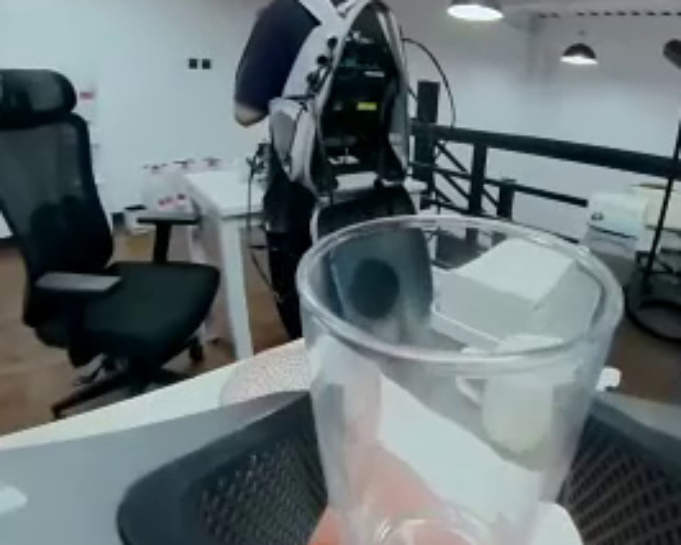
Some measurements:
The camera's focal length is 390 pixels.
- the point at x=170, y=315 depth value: 1.146 m
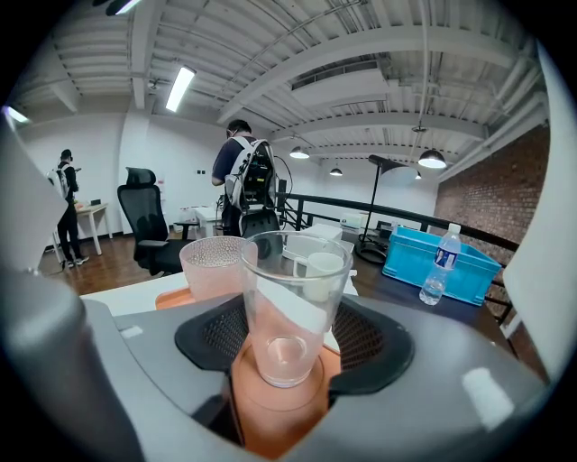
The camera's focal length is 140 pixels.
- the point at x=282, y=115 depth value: 2.856 m
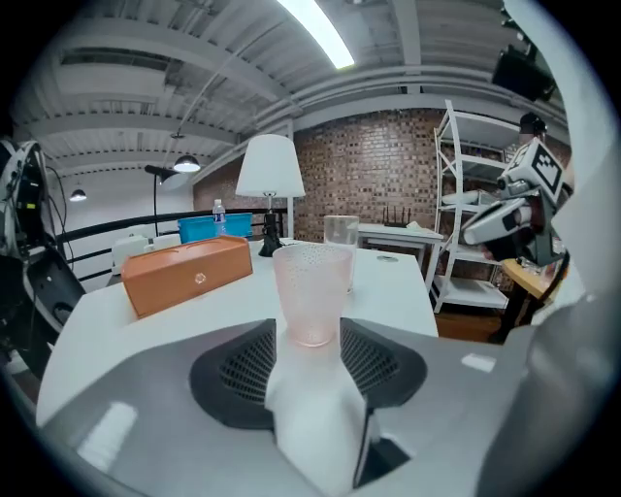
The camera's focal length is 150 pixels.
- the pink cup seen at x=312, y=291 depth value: 0.121 m
